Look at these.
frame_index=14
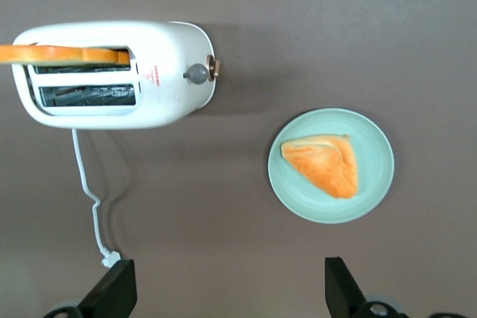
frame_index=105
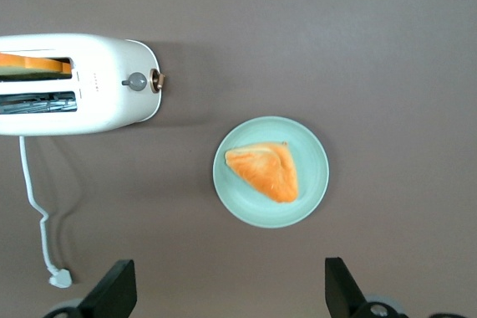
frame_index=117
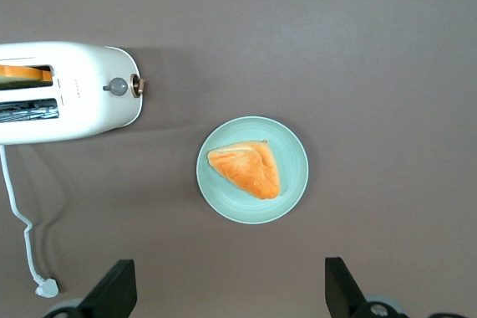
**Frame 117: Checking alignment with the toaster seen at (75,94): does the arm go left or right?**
Left

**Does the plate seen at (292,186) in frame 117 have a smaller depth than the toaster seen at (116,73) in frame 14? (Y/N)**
N

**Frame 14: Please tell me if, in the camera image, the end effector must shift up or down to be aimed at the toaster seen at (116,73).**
Up

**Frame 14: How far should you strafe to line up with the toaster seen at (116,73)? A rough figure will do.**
Left by 16 cm

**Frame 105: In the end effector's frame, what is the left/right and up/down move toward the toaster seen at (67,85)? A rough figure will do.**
Left by 23 cm, up by 10 cm

